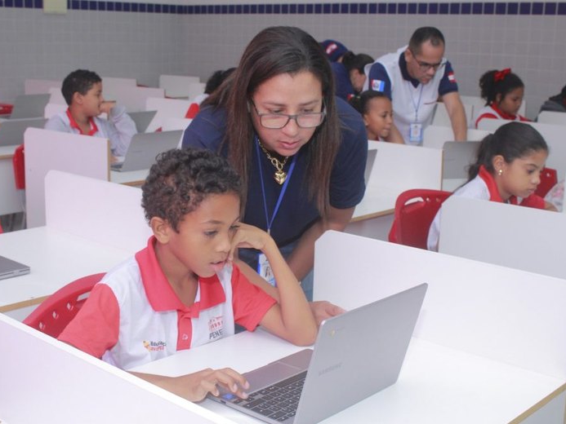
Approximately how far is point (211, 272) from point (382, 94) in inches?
106

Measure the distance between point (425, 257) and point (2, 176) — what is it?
3264 millimetres

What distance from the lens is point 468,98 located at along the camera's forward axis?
6649mm

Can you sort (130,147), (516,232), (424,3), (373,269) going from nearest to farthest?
1. (373,269)
2. (516,232)
3. (130,147)
4. (424,3)

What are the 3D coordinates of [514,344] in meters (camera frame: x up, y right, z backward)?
(-0.29, 0.51, -1.73)

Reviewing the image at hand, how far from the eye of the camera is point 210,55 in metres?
8.77

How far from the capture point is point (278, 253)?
72.4 inches

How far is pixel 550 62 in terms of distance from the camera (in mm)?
6566

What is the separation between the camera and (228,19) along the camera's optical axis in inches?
337

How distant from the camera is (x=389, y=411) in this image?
147 cm

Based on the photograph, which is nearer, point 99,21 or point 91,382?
point 91,382

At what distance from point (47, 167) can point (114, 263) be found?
1.82 m

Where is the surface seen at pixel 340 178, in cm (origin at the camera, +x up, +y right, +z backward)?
(9, 15, -211)

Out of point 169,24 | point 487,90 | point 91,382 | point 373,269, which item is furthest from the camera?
point 169,24

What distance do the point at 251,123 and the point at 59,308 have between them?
2.03 feet

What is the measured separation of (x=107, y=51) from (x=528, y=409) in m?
7.36

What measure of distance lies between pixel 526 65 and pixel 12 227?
4.35 meters

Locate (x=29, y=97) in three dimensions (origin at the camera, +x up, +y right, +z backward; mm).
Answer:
(942, -2079, -6450)

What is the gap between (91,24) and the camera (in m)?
8.00

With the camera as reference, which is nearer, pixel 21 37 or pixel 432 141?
pixel 432 141

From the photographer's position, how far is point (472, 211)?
243 centimetres

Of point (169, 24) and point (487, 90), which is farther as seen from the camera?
point (169, 24)

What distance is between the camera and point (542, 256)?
7.50 feet
